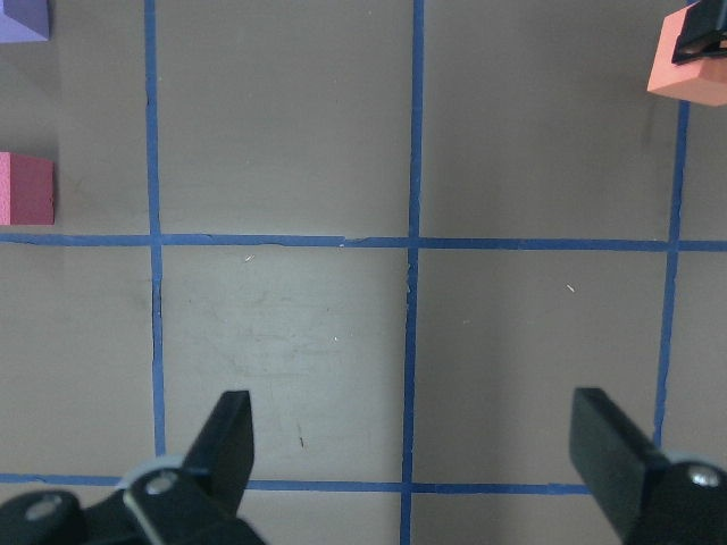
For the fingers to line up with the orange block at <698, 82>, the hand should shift twenty-two centimetres right.
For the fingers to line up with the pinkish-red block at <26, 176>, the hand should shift thirty-two centimetres left.
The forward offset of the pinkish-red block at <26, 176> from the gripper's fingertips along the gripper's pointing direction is thirty-one centimetres.
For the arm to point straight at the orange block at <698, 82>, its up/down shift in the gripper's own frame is thirteen centimetres up.
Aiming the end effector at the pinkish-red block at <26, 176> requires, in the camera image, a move up.
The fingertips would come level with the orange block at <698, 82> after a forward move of twenty-six centimetres.
